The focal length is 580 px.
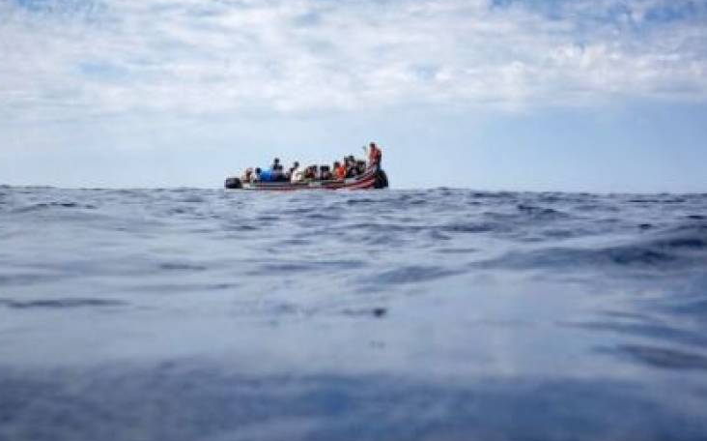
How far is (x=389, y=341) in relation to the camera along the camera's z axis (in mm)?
3234

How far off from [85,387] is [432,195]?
2382 cm

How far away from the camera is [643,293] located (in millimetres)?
4550

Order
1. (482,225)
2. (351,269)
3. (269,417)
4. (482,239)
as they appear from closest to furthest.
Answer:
(269,417) < (351,269) < (482,239) < (482,225)

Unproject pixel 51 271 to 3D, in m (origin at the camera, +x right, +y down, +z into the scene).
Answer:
(-2.86, 0.48, 5.46)

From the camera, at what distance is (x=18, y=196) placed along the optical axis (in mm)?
20337

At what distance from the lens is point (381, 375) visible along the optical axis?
2631mm

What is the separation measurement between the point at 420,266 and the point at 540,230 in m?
4.23

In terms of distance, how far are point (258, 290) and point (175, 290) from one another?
67 cm

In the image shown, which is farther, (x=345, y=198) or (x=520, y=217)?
(x=345, y=198)

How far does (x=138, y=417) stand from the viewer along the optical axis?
2145mm

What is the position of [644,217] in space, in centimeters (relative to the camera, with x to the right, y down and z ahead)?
(615, -7, 1223)

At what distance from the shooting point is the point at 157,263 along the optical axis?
20.1 feet

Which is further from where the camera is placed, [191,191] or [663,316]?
[191,191]

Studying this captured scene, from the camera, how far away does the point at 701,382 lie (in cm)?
256

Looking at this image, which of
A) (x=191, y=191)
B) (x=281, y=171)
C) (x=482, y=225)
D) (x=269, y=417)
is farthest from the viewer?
(x=191, y=191)

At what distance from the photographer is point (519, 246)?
7.57 metres

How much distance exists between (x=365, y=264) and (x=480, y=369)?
356cm

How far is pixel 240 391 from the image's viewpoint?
2.44 metres

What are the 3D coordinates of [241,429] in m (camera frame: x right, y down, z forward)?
(-0.39, 0.74, 2.03)

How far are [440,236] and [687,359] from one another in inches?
241

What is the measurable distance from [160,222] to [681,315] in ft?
31.3
